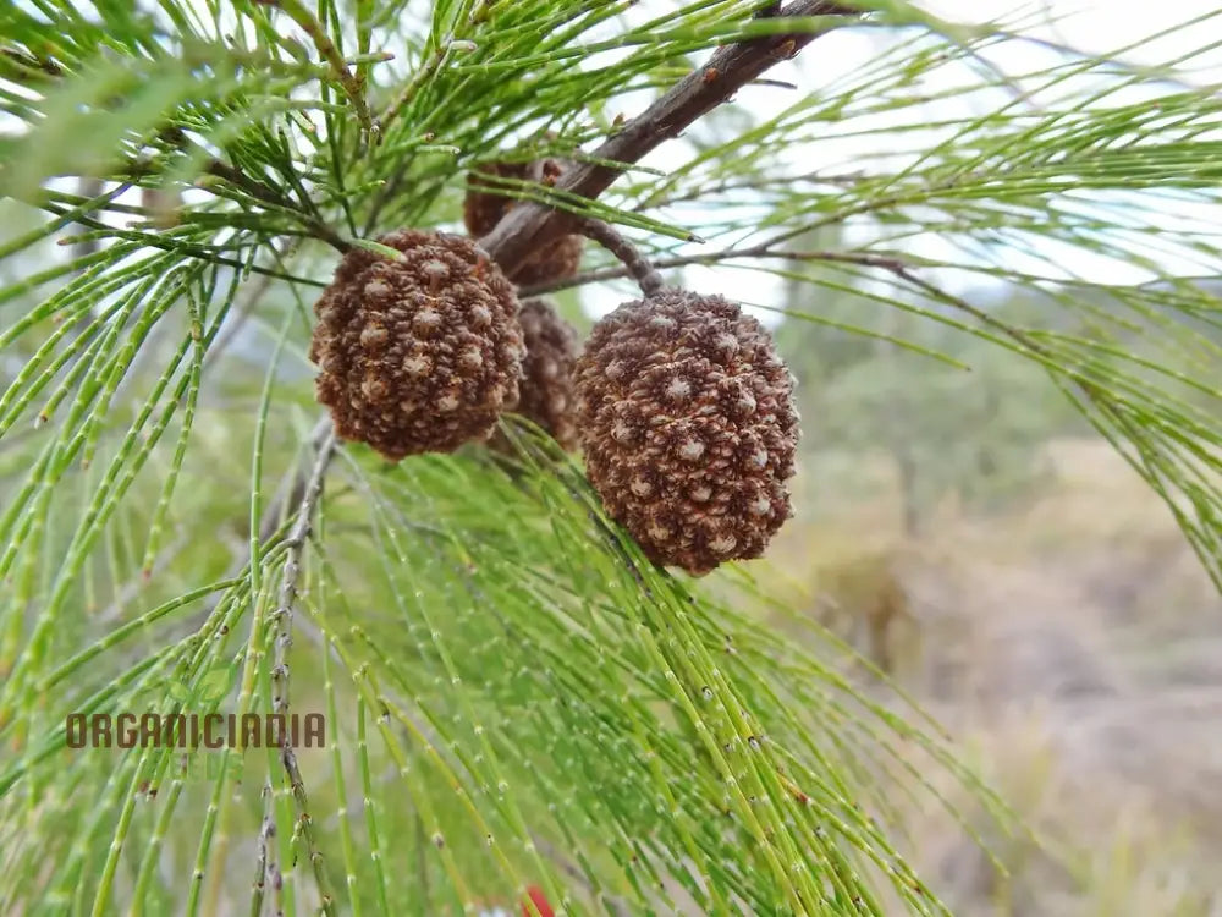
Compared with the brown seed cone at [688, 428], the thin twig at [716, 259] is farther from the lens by 1 inch.
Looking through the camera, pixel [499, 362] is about 3 inches away.
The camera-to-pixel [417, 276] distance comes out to 3 inches.
